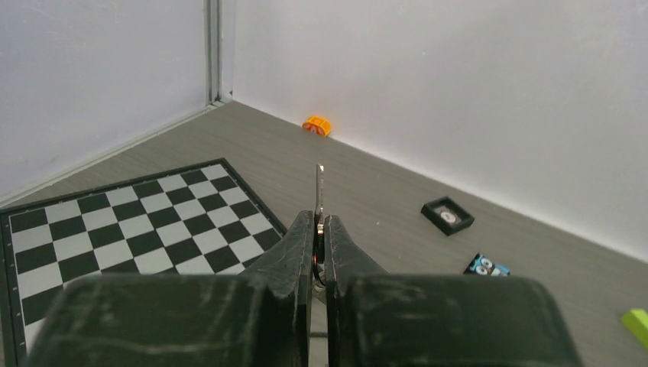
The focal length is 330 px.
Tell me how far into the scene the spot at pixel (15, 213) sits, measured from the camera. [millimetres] around 422 millimetres
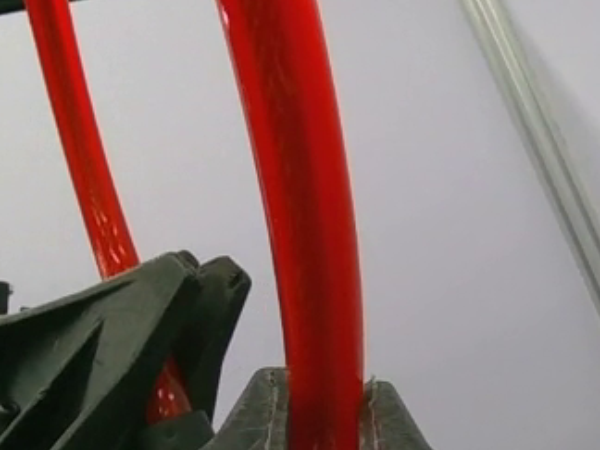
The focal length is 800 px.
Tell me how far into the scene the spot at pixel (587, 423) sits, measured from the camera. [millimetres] around 816 millimetres
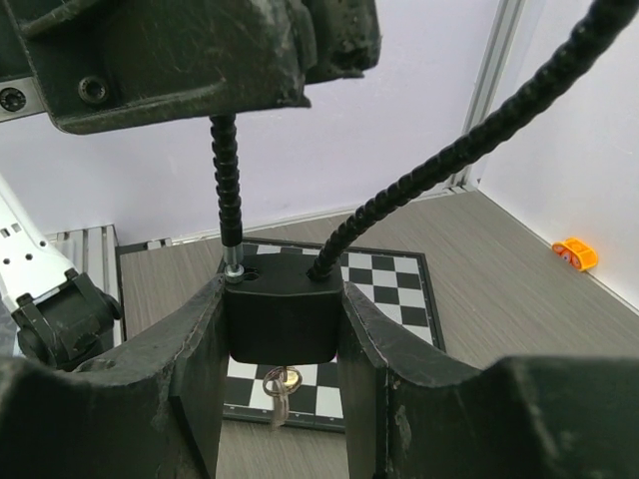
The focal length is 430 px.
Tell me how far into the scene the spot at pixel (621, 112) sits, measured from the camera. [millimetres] around 657 millimetres
